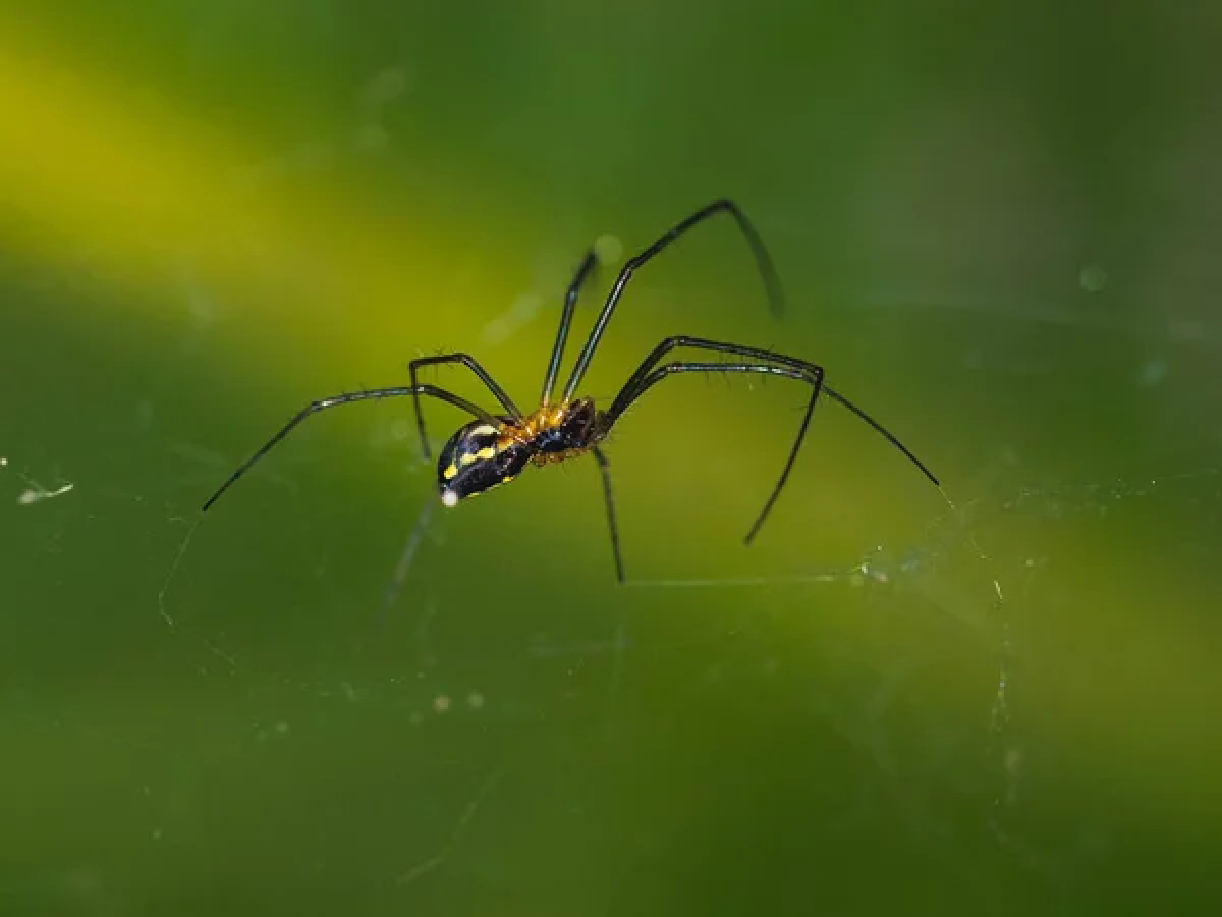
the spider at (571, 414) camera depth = 0.097 meters
